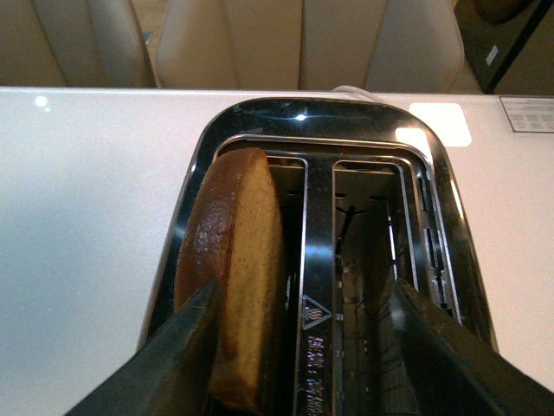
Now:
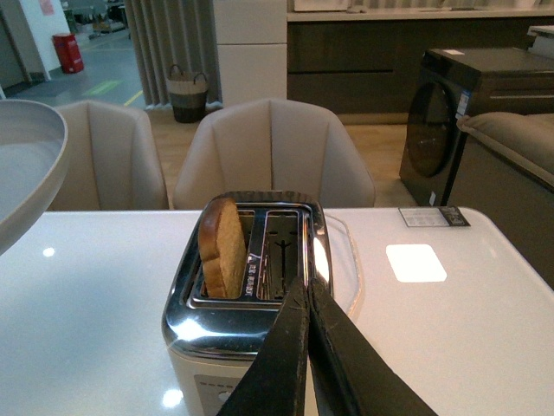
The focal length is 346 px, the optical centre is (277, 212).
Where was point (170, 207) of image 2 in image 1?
[155, 78]
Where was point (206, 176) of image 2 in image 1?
[204, 29]
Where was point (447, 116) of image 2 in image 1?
out of view
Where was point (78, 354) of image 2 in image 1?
[33, 336]
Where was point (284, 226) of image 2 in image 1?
[361, 186]
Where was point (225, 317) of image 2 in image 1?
out of view
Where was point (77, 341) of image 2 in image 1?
[30, 316]
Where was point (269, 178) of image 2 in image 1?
[299, 32]
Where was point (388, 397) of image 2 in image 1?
on the gripper
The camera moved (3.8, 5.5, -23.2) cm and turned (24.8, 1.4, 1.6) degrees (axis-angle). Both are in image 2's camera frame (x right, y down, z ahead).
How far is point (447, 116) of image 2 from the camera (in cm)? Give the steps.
In image 1: out of view, so can't triangulate
Estimated depth ~ 173.2 cm
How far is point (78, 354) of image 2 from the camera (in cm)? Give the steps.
In image 1: (33, 336)
Lens distortion: small
Without the rotation = (33, 336) rotated by (-24.8, -1.4, -1.6) degrees = (-57, 569)
Parallax in y = 569 - 354 = 215 px
Pixels from centre = 569 - 212 = 357 px
Depth = (focal length * move down - pixels from centre * move ahead) / parallax = (346 * 5.5 - 357 * (-23.2)) / 215 = (1903 - (-8282.4)) / 215 = 10185.4 / 215 = 47.4 cm
